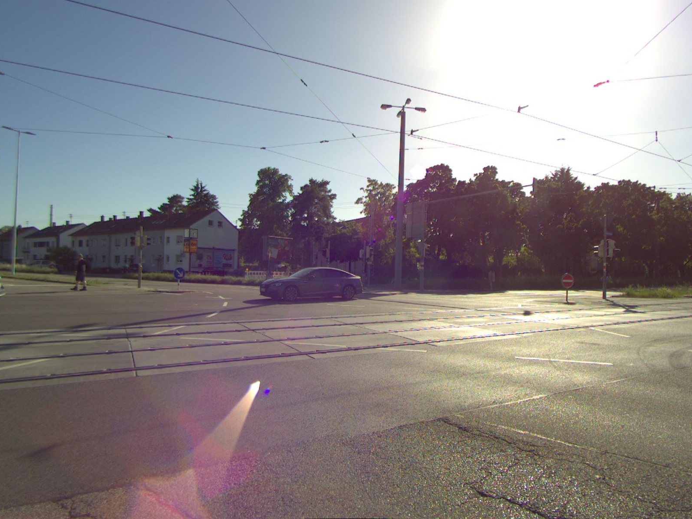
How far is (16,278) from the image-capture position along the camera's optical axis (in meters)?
12.8

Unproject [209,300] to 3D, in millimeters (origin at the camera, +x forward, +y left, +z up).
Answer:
(15789, 5018, -1449)

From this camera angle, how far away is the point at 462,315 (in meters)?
12.2

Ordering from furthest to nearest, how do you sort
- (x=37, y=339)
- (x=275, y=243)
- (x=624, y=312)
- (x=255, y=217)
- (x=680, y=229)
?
(x=255, y=217), (x=680, y=229), (x=275, y=243), (x=624, y=312), (x=37, y=339)

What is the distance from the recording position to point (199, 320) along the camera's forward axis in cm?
1063

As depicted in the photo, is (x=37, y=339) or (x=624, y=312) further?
(x=624, y=312)

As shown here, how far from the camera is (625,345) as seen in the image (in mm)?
7908

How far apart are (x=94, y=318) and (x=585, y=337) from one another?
449 inches

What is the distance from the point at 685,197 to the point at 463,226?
132 ft

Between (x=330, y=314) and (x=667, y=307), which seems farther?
(x=667, y=307)

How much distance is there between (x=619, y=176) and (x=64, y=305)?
57.9 m

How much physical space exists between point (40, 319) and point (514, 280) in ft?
121

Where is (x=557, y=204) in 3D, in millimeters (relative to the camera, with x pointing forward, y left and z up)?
(63588, -31766, 7939)

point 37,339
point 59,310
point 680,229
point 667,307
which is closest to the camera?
point 37,339

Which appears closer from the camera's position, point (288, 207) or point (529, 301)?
point (529, 301)

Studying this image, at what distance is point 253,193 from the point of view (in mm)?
78697

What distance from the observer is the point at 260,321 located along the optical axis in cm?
1073

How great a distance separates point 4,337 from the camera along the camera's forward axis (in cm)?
796

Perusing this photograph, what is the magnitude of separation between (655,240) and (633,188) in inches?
463

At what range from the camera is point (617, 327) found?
10.1m

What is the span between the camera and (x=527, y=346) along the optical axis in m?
7.76

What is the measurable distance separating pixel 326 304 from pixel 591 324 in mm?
8150

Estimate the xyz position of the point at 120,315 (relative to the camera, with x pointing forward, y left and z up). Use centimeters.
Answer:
(1125, 592, -141)
